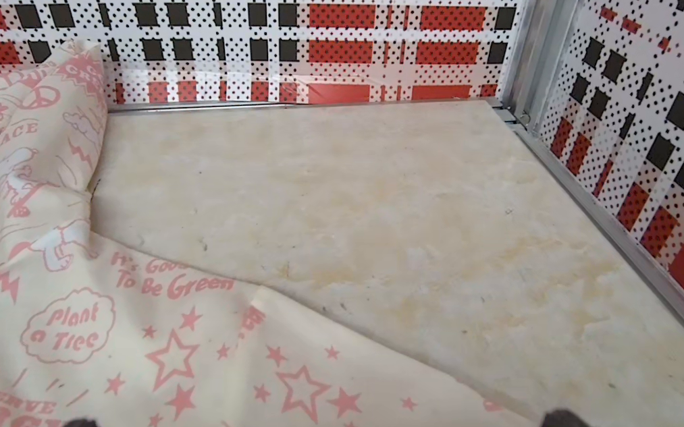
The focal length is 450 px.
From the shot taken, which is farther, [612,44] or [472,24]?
[472,24]

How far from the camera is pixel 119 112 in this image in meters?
0.454

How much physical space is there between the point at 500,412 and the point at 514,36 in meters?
0.387

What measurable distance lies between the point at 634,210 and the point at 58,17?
546 mm

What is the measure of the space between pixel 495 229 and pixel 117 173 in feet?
0.996

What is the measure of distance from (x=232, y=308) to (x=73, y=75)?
0.828 feet

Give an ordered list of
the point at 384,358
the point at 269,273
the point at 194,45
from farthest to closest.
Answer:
1. the point at 194,45
2. the point at 269,273
3. the point at 384,358

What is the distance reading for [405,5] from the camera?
46.2 centimetres

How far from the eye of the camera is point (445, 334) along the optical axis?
0.874 ft

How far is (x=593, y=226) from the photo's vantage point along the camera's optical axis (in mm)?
359

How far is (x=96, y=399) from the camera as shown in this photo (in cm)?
21.2

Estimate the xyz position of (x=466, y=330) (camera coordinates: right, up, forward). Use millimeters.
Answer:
(71, -63, 270)

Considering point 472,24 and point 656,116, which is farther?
point 472,24

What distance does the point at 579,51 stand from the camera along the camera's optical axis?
1.428 feet

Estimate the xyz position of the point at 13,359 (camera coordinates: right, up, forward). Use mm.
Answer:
(-167, -69, 221)

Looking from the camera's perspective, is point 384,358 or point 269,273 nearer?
point 384,358

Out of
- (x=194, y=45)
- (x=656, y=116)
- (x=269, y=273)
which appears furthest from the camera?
(x=194, y=45)

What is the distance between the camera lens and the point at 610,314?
0.946ft

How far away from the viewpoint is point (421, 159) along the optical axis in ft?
1.366

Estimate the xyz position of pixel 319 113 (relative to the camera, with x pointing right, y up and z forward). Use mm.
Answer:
(-25, 98, 471)

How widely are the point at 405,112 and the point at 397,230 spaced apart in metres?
0.196

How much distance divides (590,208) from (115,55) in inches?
18.65

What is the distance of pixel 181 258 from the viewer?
297 mm
